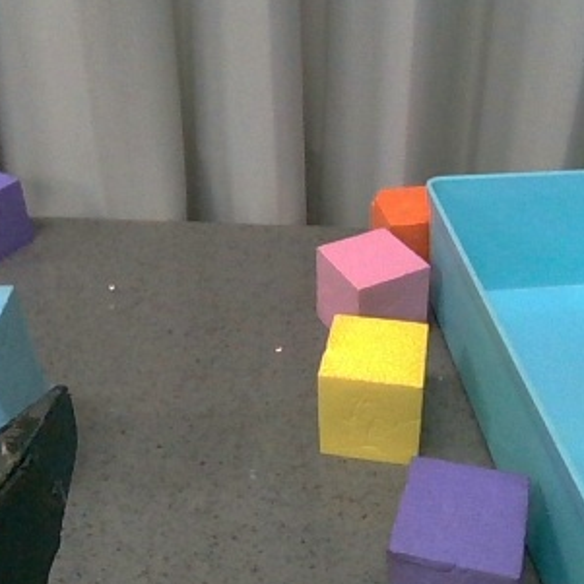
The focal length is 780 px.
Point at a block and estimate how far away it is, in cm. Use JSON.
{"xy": [460, 524], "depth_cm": 34.6}
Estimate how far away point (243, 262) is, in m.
0.66
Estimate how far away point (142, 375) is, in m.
0.53
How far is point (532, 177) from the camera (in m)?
0.57
